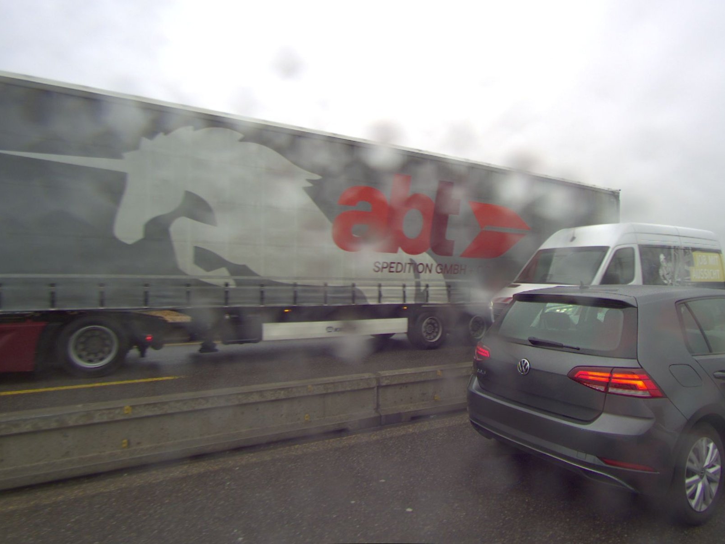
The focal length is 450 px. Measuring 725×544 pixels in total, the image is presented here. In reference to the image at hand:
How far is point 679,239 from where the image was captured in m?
8.85

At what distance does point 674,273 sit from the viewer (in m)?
8.60

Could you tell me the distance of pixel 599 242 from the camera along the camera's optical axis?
9.18m

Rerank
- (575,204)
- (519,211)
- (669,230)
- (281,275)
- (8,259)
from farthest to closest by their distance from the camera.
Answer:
(575,204)
(519,211)
(669,230)
(281,275)
(8,259)

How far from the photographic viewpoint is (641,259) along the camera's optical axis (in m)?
8.21

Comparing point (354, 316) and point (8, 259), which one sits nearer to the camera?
point (8, 259)

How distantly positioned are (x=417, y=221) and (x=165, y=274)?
16.1 feet

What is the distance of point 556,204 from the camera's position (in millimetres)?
11309

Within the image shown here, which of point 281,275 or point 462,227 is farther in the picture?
point 462,227

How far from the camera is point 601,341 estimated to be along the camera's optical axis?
245 centimetres

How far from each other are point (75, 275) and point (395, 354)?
5.64 m

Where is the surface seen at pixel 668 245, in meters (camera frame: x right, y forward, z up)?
(6.05, 8.52, 0.50)

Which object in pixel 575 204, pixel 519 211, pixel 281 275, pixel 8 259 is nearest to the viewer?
pixel 8 259

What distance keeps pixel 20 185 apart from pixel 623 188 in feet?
45.4

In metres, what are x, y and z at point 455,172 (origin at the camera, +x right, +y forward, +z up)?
(2.02, 9.61, 2.06)

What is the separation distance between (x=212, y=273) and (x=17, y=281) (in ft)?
8.22

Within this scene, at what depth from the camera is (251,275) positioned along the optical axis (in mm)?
7778

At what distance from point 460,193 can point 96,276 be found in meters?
7.10

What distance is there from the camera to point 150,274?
7.09 meters

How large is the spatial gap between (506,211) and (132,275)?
7.97 metres

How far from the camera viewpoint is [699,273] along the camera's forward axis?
29.4 feet

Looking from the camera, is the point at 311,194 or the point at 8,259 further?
the point at 311,194

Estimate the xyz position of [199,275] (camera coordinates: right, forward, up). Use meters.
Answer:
(-2.64, 7.41, -0.06)
